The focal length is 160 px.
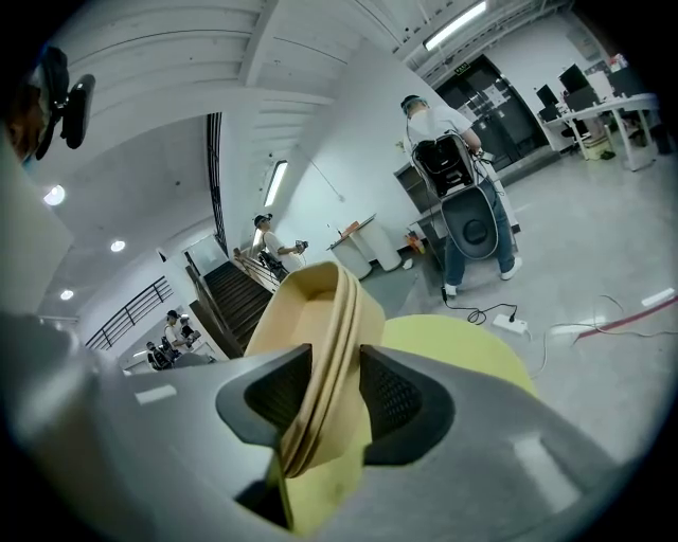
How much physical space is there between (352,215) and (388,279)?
2.306 ft

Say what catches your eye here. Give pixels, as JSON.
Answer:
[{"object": "tan container", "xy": [306, 308]}]

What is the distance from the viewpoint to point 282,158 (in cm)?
134.4

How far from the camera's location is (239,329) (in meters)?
1.48

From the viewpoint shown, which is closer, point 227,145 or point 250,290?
point 227,145

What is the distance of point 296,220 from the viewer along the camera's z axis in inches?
77.81

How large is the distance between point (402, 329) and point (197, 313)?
1401 millimetres

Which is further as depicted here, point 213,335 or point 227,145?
point 213,335

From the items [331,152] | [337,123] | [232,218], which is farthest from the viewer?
[232,218]

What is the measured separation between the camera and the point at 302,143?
1.26 metres

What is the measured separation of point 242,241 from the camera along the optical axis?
2234mm

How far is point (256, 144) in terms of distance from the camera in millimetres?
975

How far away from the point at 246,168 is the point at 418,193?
133.5cm

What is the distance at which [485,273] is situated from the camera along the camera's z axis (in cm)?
67.3

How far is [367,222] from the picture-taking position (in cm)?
110.2

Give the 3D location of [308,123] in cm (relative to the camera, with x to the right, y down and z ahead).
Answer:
(-25.5, -130.0, 109.3)

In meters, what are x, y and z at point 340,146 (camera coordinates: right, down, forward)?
(0.022, -0.999, 1.089)

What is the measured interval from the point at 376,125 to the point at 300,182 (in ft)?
3.22
